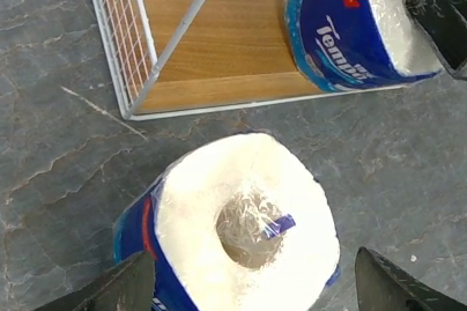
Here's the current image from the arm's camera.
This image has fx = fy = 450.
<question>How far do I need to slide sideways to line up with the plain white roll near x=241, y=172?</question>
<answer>Left: 7 millimetres</answer>
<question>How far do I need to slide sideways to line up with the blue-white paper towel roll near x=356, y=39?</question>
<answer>Right: 74 millimetres</answer>
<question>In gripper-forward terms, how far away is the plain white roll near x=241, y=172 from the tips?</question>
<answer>84 millimetres</answer>
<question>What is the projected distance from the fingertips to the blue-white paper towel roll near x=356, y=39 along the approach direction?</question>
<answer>223 millimetres</answer>
